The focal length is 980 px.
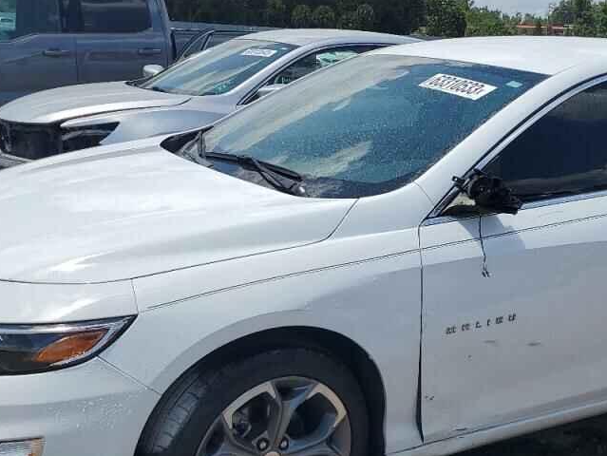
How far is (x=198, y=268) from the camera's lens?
9.86 feet

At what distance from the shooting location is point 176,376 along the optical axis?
2.90m

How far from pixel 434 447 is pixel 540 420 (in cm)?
49

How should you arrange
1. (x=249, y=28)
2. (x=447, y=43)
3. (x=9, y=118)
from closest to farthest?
(x=447, y=43)
(x=9, y=118)
(x=249, y=28)

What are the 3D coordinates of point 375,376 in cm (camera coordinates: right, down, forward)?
(24, 49, 323)

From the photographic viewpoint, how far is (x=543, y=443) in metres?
4.18

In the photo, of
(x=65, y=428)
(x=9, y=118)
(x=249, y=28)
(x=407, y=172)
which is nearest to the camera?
(x=65, y=428)

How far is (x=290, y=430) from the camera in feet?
10.5

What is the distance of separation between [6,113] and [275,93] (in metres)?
3.73

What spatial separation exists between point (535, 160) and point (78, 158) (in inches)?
75.2

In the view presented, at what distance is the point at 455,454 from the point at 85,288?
185 centimetres

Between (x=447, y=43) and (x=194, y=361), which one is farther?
(x=447, y=43)

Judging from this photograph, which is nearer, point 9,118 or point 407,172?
point 407,172

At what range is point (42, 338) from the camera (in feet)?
9.25

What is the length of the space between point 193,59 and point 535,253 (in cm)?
575

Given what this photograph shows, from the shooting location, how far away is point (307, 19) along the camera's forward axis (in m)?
40.7

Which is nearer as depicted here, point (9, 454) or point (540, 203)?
point (9, 454)

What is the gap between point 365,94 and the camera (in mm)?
4084

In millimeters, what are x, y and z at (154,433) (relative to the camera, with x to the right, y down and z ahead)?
(-436, 605, 2912)

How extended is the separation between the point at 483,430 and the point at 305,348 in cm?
83

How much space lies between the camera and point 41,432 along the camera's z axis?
2.80 meters

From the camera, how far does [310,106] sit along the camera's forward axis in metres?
4.19

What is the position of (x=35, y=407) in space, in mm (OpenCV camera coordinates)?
(-741, 500, 2790)
